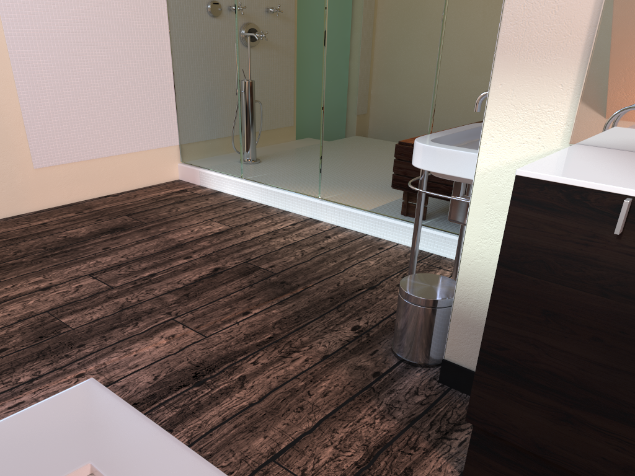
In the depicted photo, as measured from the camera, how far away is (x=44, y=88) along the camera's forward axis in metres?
3.23

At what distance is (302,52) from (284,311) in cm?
159

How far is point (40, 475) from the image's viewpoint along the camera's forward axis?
1.94 ft

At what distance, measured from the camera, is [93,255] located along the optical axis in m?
2.79

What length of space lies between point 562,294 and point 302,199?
2.42 metres

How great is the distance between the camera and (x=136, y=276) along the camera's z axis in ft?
8.43

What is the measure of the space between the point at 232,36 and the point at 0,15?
1259 mm

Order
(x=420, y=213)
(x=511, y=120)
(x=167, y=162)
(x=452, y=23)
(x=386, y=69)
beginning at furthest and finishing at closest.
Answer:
(x=167, y=162)
(x=386, y=69)
(x=452, y=23)
(x=420, y=213)
(x=511, y=120)

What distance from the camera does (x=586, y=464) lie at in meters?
1.21

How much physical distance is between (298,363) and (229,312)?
468 mm

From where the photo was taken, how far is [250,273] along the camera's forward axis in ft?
8.63

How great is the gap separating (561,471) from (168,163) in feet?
11.3

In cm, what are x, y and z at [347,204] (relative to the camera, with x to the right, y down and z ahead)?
(18, -32, 322)

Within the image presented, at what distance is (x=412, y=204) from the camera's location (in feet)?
9.62

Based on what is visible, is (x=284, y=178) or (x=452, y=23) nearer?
(x=452, y=23)

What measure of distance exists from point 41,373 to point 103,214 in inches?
66.6

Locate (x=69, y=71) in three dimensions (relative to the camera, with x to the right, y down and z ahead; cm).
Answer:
(-150, -114, 331)

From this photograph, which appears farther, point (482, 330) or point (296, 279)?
point (296, 279)

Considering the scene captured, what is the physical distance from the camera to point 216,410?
1.71m

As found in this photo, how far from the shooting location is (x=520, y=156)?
1434 mm

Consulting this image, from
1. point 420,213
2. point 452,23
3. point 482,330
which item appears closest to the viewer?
point 482,330

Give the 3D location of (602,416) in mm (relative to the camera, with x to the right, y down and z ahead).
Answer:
(592, 326, 1142)
